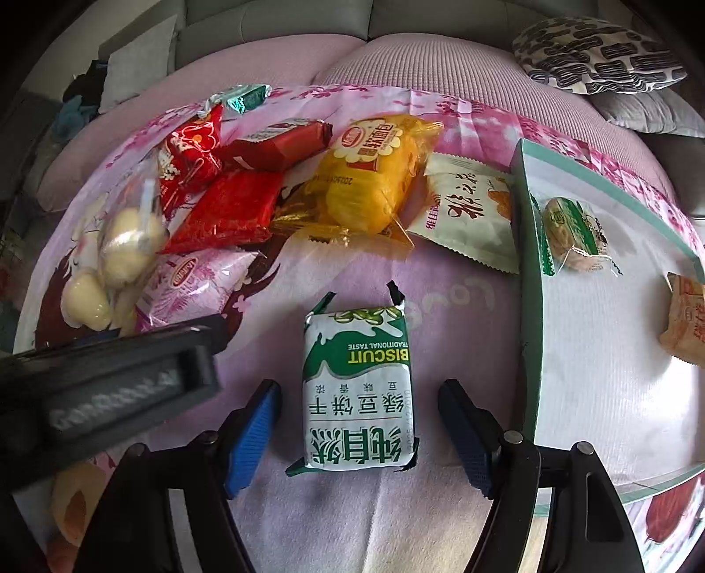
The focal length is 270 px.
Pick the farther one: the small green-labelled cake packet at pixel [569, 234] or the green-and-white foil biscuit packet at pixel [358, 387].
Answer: The small green-labelled cake packet.
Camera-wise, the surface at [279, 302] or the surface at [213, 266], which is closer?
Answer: The surface at [213, 266].
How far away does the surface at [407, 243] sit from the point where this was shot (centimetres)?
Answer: Around 13.3 cm.
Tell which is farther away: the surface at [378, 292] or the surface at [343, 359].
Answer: The surface at [378, 292].
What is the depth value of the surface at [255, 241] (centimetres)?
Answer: Around 12.2 cm.
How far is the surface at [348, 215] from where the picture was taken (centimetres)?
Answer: Around 12.6 cm.
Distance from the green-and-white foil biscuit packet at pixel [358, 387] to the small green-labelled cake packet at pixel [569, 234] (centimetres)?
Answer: Around 14.3 cm.
